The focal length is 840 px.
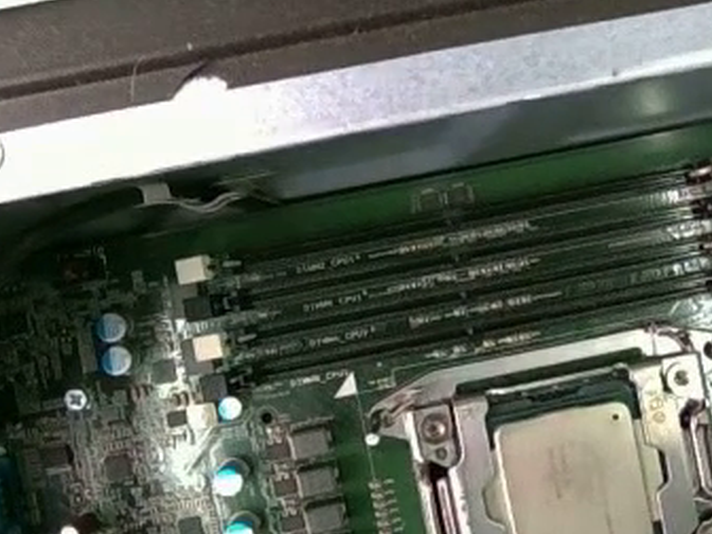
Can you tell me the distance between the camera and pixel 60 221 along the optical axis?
0.178m

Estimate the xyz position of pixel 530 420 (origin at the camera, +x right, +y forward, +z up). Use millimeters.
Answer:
(47, 225, -42)

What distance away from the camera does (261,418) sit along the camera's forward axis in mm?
234

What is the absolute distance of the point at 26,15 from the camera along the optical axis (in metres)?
0.084

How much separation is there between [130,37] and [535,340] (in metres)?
0.170

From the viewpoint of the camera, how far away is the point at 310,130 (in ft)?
0.279

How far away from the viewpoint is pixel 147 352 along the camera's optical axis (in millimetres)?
234

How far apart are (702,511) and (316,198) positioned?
138 mm

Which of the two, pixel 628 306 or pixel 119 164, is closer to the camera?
pixel 119 164

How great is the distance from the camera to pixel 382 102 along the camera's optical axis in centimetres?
8.5

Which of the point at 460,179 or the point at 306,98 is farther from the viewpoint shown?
the point at 460,179

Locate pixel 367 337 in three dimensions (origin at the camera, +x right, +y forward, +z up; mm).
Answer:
(3, 232, -20)

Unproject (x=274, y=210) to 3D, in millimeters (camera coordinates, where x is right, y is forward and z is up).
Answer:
(-22, 233, 15)

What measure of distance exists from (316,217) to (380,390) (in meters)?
0.051

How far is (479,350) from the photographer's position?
0.761ft

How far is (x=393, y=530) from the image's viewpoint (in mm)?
233

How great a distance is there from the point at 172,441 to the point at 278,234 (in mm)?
64

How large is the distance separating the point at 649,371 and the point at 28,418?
6.73 inches

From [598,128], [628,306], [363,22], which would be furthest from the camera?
[628,306]

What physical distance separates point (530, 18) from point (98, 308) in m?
0.179

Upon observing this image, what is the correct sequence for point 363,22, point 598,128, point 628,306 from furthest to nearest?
point 628,306 → point 598,128 → point 363,22

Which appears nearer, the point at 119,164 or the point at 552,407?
the point at 119,164

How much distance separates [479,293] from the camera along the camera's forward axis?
0.231 meters
